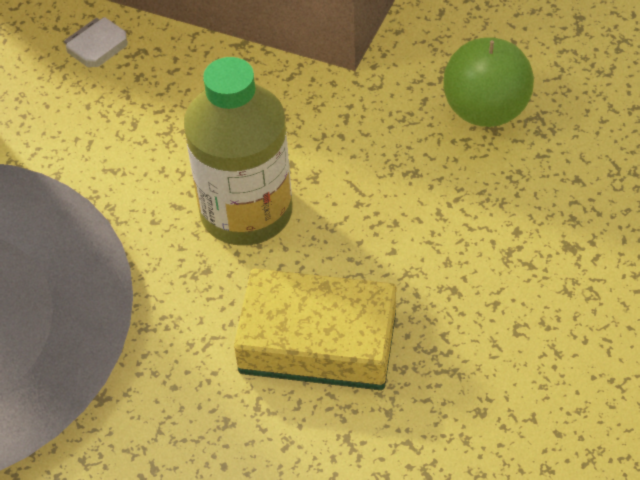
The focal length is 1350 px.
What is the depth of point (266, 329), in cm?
80.7
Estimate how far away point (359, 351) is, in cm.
79.5
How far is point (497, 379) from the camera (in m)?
0.82
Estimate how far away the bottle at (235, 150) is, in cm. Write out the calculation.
Actual span: about 6.1 cm
Endpoints: (189, 155), (287, 146)
Span in pixels = sqrt((287 - 189)^2 + (155 - 146)^2) = 98 px
Depth = focal length * actual span / span in pixels = 1350 * 6.1 / 98 = 84.0 cm
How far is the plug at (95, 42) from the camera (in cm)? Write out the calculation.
Actual span: about 4.0 cm
Endpoints: (75, 57), (118, 27)
Span in pixels = sqrt((118 - 75)^2 + (57 - 27)^2) = 52 px
Depth = focal length * actual span / span in pixels = 1350 * 4.0 / 52 = 103.8 cm
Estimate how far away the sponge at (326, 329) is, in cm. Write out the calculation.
Actual span: about 9.2 cm
Endpoints: (240, 319), (392, 337)
Span in pixels = sqrt((392 - 240)^2 + (337 - 319)^2) = 153 px
Depth = focal length * actual span / span in pixels = 1350 * 9.2 / 153 = 81.2 cm
